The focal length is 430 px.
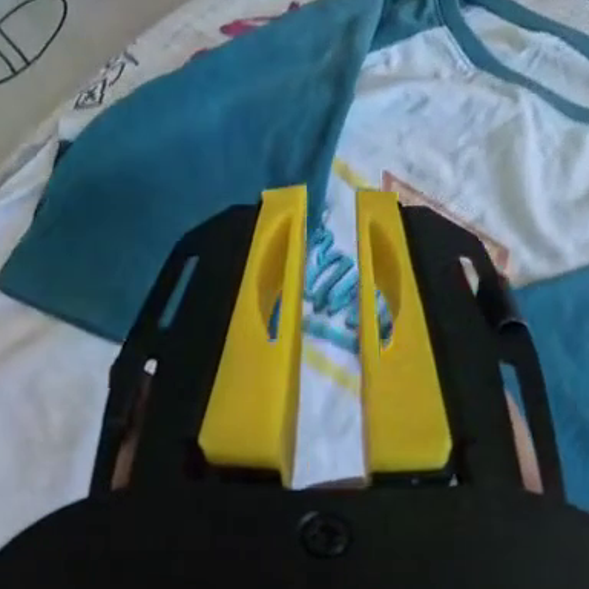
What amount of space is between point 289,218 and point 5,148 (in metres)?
1.114

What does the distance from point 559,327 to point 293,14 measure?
26.2 cm

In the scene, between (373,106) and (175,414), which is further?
(373,106)

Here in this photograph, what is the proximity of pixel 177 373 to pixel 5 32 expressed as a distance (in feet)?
4.913

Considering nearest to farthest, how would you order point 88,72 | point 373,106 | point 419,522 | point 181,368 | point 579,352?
point 419,522 → point 181,368 → point 579,352 → point 373,106 → point 88,72

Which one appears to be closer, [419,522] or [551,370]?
[419,522]

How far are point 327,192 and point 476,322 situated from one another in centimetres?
16.8

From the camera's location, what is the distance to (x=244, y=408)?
70 mm

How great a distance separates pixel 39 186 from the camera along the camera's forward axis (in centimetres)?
25.6

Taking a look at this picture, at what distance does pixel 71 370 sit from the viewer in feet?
0.746

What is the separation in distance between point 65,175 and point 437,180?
0.746 ft

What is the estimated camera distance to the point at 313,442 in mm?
208

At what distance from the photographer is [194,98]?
25.0 centimetres

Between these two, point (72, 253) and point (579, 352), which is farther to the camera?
point (72, 253)

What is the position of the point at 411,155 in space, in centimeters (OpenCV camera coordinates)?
(6.6, -7.6, 22.6)

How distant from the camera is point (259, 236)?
0.319 feet

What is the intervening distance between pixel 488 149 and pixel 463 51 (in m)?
0.076

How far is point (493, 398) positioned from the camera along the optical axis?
6.7cm

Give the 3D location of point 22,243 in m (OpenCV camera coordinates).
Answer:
(-0.174, -0.025, 0.246)

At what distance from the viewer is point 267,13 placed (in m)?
0.275

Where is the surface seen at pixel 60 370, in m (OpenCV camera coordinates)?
(-0.131, 0.047, 0.227)

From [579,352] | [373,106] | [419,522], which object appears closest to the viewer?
[419,522]

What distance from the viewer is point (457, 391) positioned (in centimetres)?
6.9
